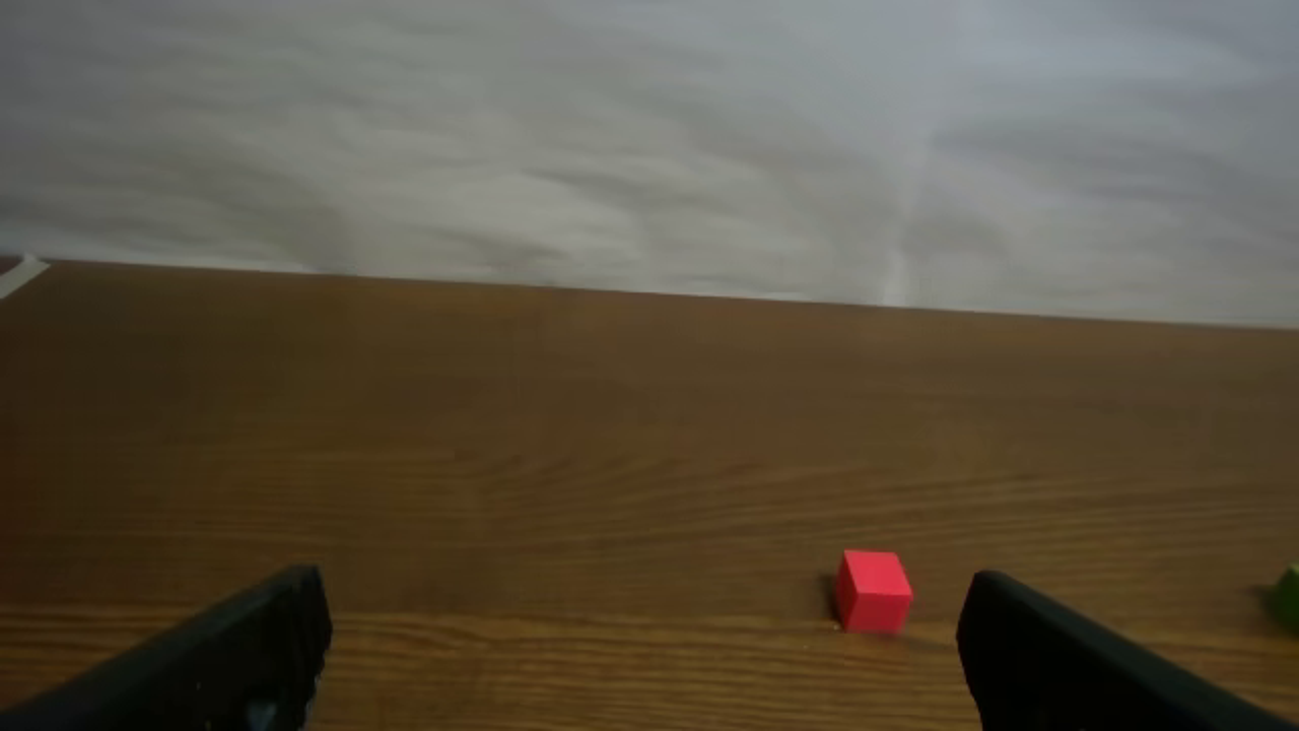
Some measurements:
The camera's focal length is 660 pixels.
1. More than 7 centimetres wide: is that true of the red cube? Return a boolean.
False
